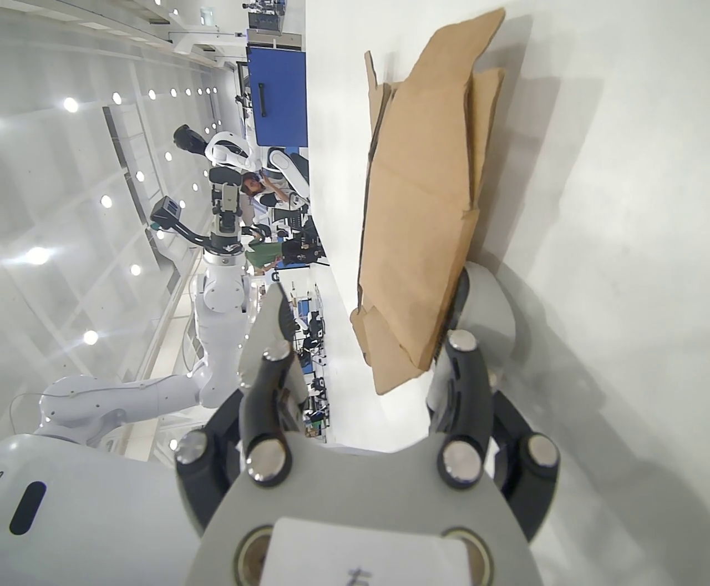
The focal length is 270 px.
> Distance between the surface at (76,304) and the surface at (222,302) please
Options: 1031 cm | 500 cm
500 cm
> How far is the surface at (229,80) from me, looking through this camera?
Options: 295 cm | 424 cm | 609 cm
609 cm
> Of the surface at (320,23) and the surface at (628,487), which lies nearer to the camera?
Options: the surface at (628,487) | the surface at (320,23)
the surface at (628,487)
> Is it the case that the surface at (610,169) lies farther from the camera than the surface at (76,304)?
Options: Yes | No
No
> Which is nearer to the camera, would you say: the surface at (222,302) or the surface at (91,263)?
Options: the surface at (91,263) | the surface at (222,302)
the surface at (222,302)
